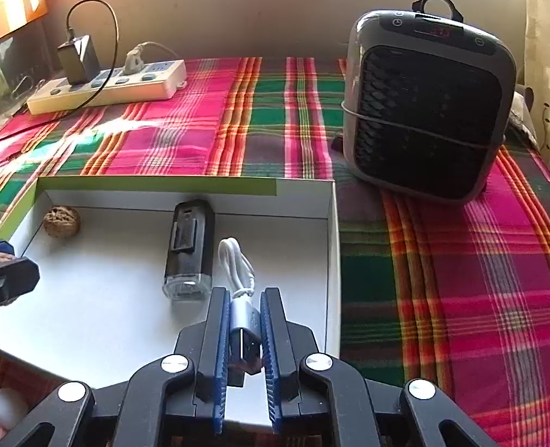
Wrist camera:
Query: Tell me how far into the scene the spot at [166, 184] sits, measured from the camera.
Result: 224 millimeters
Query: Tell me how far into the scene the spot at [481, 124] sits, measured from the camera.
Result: 176 millimeters
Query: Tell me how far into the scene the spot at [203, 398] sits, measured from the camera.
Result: 68 millimeters
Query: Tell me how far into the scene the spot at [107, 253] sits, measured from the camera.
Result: 217 millimeters
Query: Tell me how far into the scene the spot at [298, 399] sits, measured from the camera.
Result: 70 millimeters
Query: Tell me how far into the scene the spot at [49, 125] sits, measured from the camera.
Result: 373 millimeters
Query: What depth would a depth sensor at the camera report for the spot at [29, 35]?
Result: 432 millimeters
